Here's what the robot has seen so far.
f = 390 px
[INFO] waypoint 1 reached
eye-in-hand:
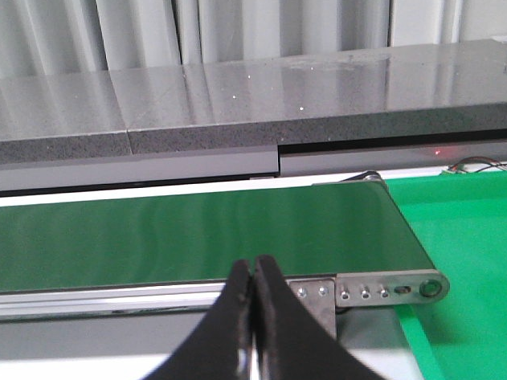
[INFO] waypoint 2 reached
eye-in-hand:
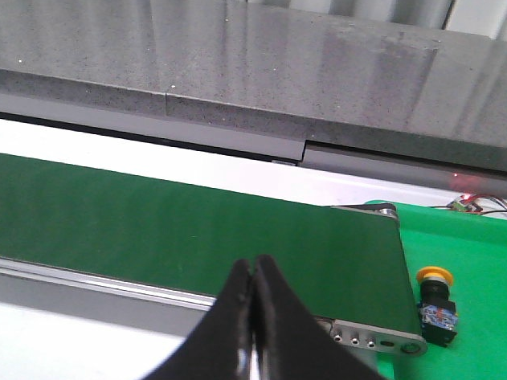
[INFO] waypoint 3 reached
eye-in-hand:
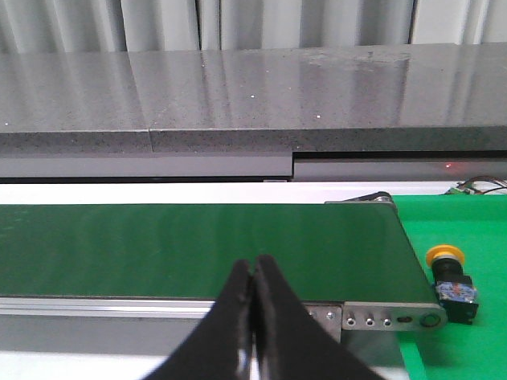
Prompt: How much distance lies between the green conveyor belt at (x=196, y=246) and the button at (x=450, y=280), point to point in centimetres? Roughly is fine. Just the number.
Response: 25

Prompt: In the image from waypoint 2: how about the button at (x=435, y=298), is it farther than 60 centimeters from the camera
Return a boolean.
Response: false

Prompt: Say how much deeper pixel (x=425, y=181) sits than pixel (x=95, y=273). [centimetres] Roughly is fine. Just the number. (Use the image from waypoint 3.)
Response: 26

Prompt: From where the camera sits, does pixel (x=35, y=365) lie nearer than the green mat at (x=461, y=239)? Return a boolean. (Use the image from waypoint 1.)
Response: true

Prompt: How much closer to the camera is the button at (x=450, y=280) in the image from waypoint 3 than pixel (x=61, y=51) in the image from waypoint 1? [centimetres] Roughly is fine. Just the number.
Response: 80

